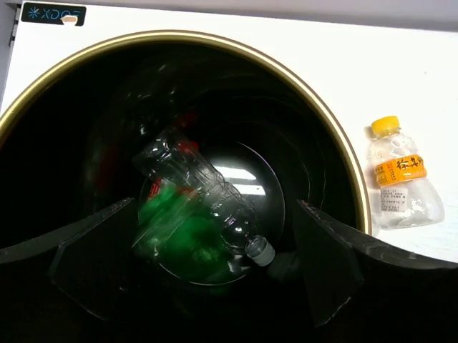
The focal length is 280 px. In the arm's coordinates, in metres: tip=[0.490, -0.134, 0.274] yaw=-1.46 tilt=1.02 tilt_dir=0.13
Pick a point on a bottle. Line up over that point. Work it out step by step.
Bottle: pixel (411, 203)
Where the gripper would land: (227, 210)
Gap right in the picture: about 0.240 m
Gap up in the picture: about 0.010 m
Picture right, in the arm's axes = (cos(yaw), sin(yaw)) = (cos(-1.46), sin(-1.46)) = (0.111, -0.994)
Picture up, in the arm's axes = (-sin(yaw), cos(yaw)) = (0.994, 0.111)
Move = gap right * picture right + gap up * picture up = 0.240 * (0.111, -0.994) + 0.010 * (0.994, 0.111) = (0.037, -0.237) m
New position = tip + move = (0.490, -0.134) + (0.037, -0.237) = (0.527, -0.371) m
Distance to move = sqrt(0.037^2 + (-0.237)^2) = 0.240 m
Lined up before the move (within 0.02 m)? 0.240 >= 0.02, so no
